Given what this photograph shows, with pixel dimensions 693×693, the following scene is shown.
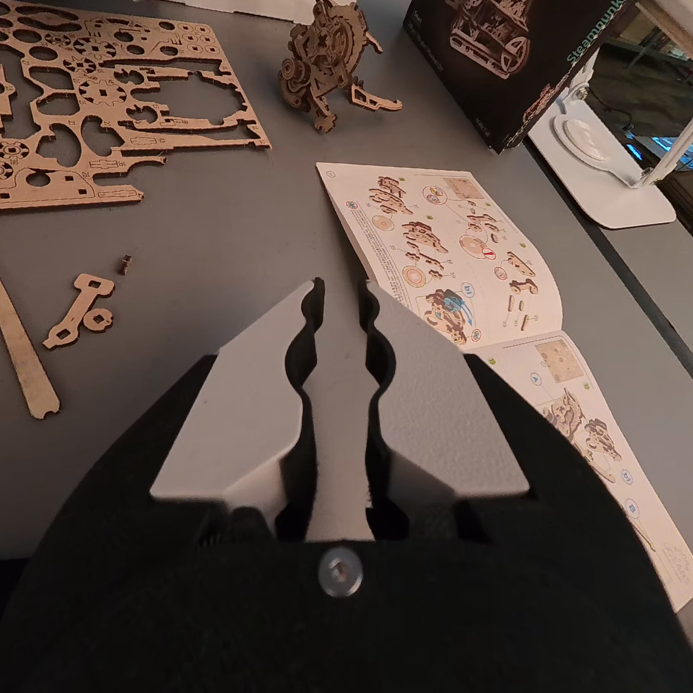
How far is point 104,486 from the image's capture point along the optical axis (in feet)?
0.221

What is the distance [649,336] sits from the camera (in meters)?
0.292

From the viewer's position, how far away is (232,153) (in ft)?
0.726

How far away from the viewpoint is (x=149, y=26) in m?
0.237

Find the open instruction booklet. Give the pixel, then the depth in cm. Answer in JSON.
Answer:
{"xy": [455, 253], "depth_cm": 23.1}

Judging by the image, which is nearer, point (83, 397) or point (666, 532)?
point (83, 397)

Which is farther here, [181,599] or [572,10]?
[572,10]

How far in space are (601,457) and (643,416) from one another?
0.060 metres

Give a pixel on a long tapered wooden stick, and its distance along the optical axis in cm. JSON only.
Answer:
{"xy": [9, 315], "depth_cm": 14.6}

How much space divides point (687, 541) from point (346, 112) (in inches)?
14.10

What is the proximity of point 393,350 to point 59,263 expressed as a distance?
15.9 centimetres

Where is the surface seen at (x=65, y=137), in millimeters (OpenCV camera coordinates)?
(-149, -113, 186)

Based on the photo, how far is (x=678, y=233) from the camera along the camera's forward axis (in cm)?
38.8

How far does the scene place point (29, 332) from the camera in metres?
0.149

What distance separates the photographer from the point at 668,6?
24.1cm

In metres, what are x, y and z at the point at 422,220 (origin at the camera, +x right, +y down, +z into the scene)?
(0.051, -0.087, 0.242)

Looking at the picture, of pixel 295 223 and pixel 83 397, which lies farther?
pixel 295 223

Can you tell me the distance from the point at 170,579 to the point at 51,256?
0.170m

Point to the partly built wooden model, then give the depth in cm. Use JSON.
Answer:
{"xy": [325, 66], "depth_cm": 22.6}

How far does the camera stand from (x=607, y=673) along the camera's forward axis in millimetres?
45

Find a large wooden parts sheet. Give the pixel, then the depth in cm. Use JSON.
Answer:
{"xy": [62, 100], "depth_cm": 19.5}
